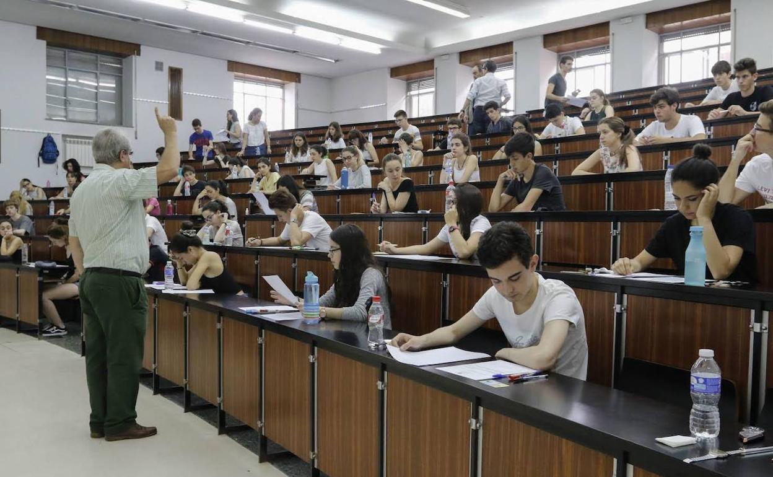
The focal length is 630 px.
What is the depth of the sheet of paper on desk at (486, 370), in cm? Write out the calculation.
Opposite edges: (436, 368), (536, 371)
Physical span ≈ 31.0 cm
Span in the image = √((536 - 436)² + (371 - 368)²) = 100 px
Distance from the camera = focal length × physical span / span in the image = 630 × 31.0 / 100 = 195.3 cm
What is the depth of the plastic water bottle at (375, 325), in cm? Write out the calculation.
Opposite edges: (374, 296), (376, 349)
Physical span ≈ 19.9 cm
Span in the image = √((376 - 374)² + (349 - 296)²) = 53 px
Distance from the camera = focal length × physical span / span in the image = 630 × 19.9 / 53 = 236.5 cm
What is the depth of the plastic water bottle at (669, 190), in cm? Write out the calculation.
Opposite edges: (670, 165), (670, 210)
Physical span ≈ 22.5 cm
Span in the image = 210 - 165 = 45 px
Distance from the camera = focal length × physical span / span in the image = 630 × 22.5 / 45 = 315.0 cm
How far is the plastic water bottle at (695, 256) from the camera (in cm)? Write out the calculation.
Opposite edges: (697, 225), (694, 285)
Physical span ≈ 21.1 cm
Span in the image = √((697 - 694)² + (285 - 225)²) = 60 px
Distance from the camera = focal length × physical span / span in the image = 630 × 21.1 / 60 = 221.6 cm
